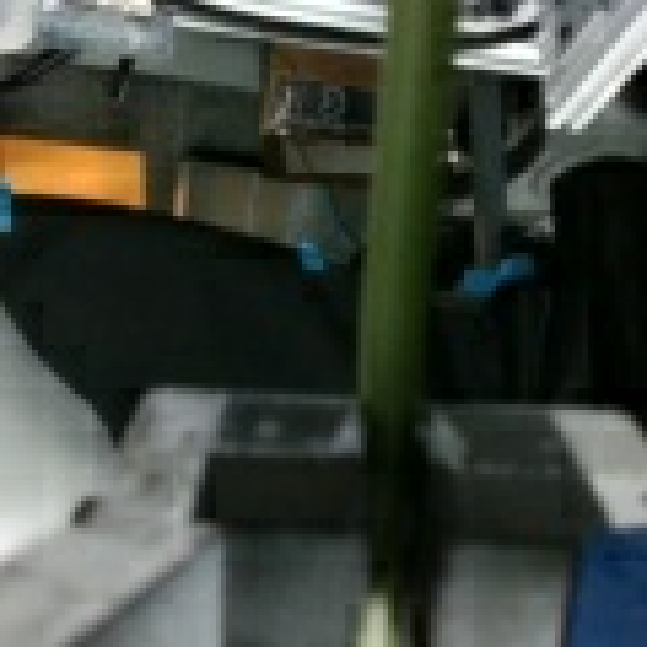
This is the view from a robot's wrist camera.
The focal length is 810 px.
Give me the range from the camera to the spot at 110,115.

That's 6.6 feet.

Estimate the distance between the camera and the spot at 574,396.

Roughly 3.4 feet from the viewpoint.

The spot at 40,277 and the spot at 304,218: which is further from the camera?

The spot at 304,218 lies farther out.

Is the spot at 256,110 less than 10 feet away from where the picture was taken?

yes

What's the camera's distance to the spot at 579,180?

The depth is 5.4 feet.

